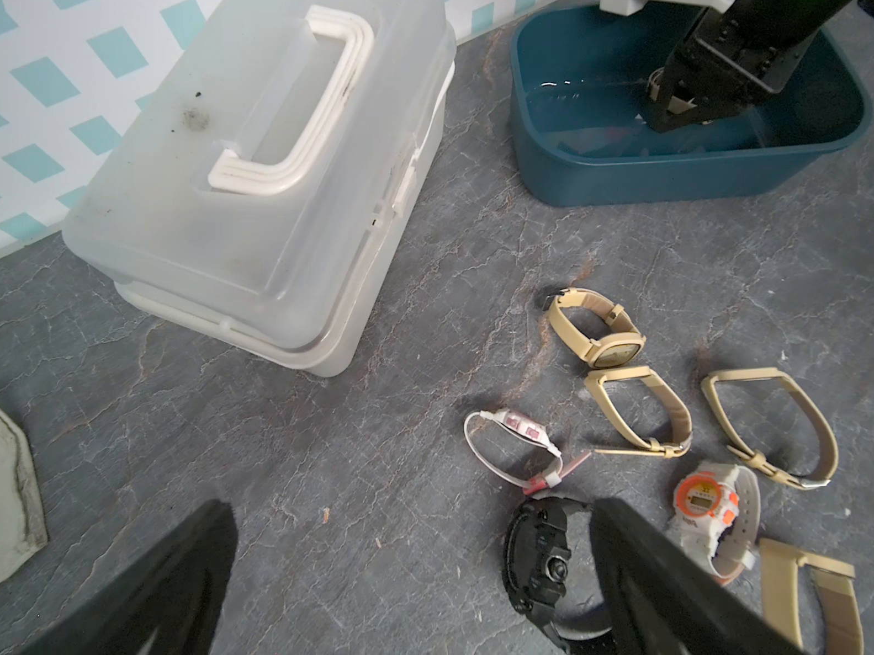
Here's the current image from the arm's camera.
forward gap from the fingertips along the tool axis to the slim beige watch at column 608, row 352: 0.153 m
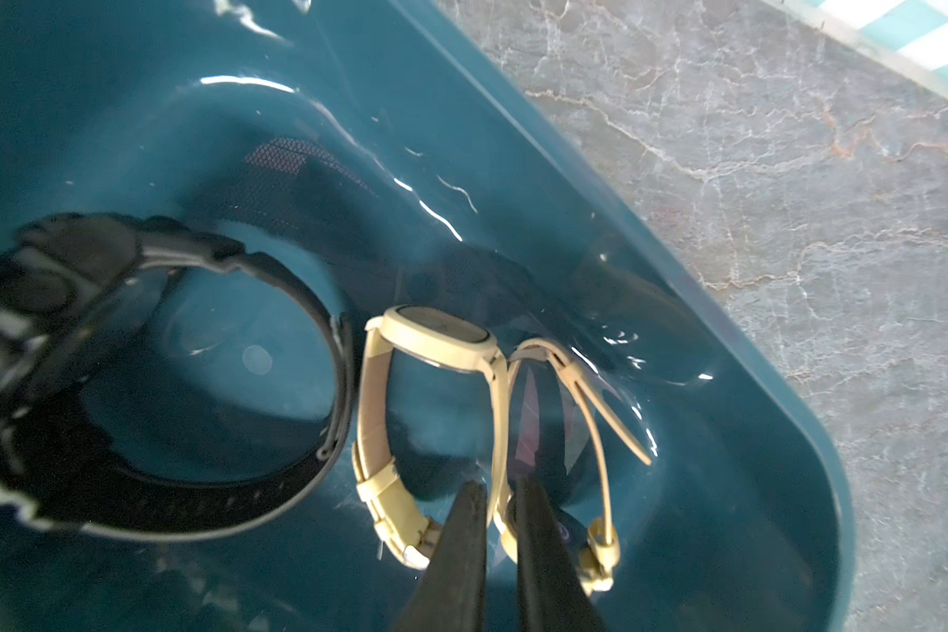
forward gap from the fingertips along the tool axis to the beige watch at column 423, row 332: 0.019 m
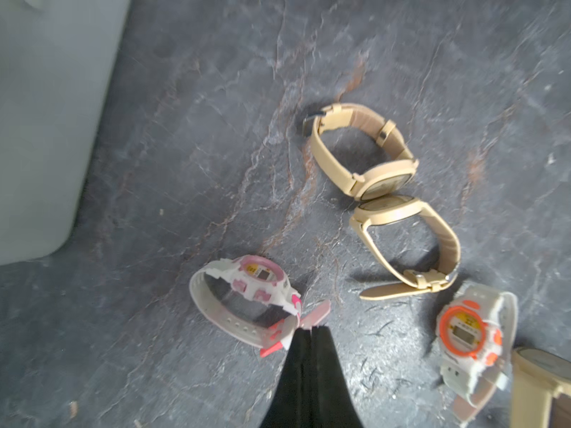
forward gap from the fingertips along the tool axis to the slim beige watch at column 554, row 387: 0.010 m
